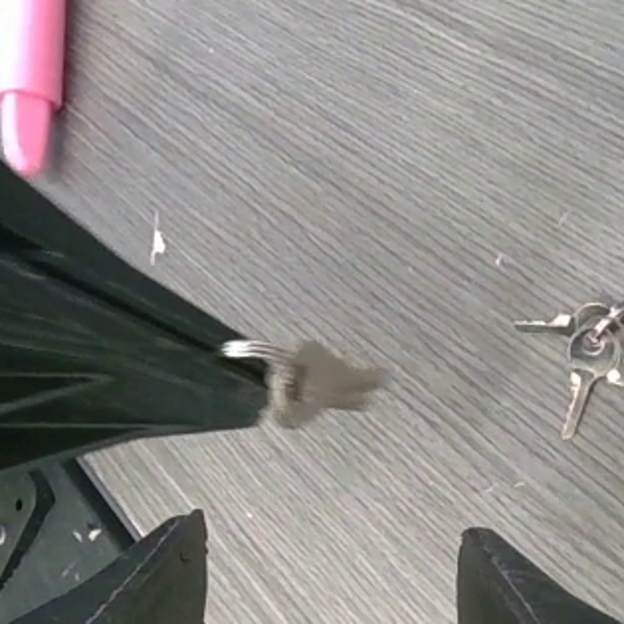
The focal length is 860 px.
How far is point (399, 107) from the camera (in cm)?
29.3
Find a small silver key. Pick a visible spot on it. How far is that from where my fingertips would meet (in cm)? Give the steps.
Where the fingertips would meet: at (321, 539), depth ≈ 14.9 cm
Small silver key: at (323, 381), depth ≈ 20.1 cm
Forward = object depth - fingertip depth = 20.1 - 14.9 = 5.2 cm
Right of the fingertips ≈ -0.1 cm
Down from the fingertips ≈ -3.1 cm
Distance = sqrt(forward^2 + right^2 + down^2) = sqrt(5.2^2 + (-0.1)^2 + (-3.1)^2) = 6.1 cm
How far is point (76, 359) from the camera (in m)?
0.17
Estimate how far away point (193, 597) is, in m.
0.14
